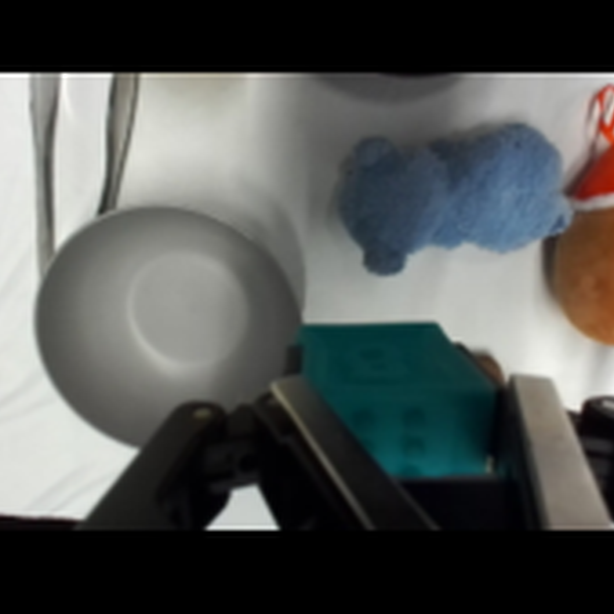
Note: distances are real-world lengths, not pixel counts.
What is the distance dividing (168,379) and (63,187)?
162mm

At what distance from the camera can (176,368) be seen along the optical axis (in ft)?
1.132

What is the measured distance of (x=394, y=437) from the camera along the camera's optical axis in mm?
122

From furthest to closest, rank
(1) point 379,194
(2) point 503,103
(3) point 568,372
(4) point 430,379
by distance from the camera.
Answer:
(3) point 568,372
(2) point 503,103
(1) point 379,194
(4) point 430,379

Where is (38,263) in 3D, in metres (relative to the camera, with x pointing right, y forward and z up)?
(-0.203, 0.323, 0.033)

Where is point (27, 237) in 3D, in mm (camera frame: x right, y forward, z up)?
(-208, 318, 51)

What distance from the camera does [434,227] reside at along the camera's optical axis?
0.881 ft

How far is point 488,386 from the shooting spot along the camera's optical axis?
12.1cm

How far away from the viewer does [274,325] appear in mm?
320

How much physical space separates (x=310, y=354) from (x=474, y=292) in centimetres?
24.1

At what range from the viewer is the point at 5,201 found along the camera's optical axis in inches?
12.19

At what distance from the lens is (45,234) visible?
317 millimetres

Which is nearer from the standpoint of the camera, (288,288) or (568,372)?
(288,288)

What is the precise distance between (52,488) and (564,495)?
1.395ft

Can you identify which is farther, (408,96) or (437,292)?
(437,292)

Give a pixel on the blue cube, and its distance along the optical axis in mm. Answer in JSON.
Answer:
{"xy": [397, 394], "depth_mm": 120}

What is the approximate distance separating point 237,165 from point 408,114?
0.123 m

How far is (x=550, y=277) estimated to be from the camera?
34.5 centimetres
